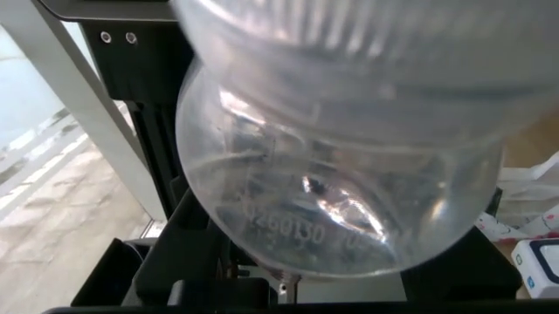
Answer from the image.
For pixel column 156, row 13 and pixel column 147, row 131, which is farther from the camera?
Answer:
pixel column 147, row 131
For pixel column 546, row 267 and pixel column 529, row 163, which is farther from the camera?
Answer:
pixel column 529, row 163
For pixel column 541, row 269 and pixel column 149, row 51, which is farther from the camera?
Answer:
pixel column 541, row 269
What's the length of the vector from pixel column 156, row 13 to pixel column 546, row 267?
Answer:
27.3 inches
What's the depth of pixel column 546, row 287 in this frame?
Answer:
18.4 inches
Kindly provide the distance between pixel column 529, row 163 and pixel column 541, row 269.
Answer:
15.9 inches
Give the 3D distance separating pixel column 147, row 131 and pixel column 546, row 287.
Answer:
25.6 inches
